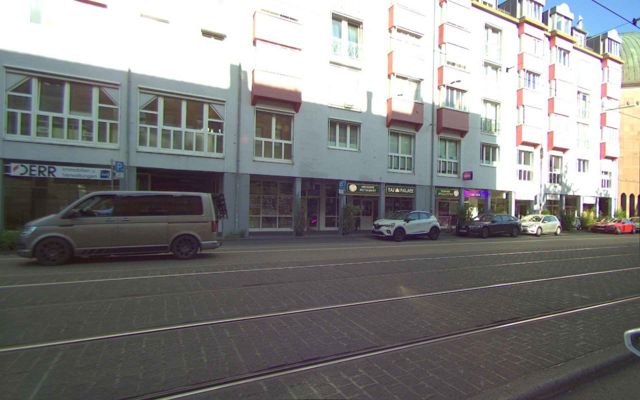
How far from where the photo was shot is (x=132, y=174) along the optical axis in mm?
14202

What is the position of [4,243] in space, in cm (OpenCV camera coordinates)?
(-1022, 125, 1054)

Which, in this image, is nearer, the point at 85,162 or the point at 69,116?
the point at 69,116

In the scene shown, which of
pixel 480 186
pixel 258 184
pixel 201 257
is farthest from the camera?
pixel 480 186

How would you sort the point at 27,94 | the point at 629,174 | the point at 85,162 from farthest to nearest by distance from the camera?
1. the point at 629,174
2. the point at 85,162
3. the point at 27,94

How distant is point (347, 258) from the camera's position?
879cm

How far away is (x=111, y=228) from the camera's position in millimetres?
8580

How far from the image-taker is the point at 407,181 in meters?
21.3

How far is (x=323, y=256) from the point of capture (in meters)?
8.81

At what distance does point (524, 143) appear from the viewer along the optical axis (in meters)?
26.5

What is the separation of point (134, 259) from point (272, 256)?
3533mm

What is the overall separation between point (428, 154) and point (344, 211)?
7648mm

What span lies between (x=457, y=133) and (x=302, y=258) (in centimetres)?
1882

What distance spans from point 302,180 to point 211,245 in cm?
1055

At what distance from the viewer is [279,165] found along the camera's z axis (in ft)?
56.4

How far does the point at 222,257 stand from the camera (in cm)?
914

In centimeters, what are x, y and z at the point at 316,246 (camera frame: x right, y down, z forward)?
(-23, 163, 1269)

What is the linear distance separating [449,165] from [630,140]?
102 feet

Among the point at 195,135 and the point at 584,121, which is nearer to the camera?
the point at 195,135

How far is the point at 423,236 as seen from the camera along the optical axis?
19257 millimetres

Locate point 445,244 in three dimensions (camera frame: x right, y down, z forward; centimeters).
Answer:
(533, 174, 1419)

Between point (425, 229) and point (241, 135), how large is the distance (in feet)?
36.5

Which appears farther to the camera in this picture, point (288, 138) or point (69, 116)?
point (288, 138)
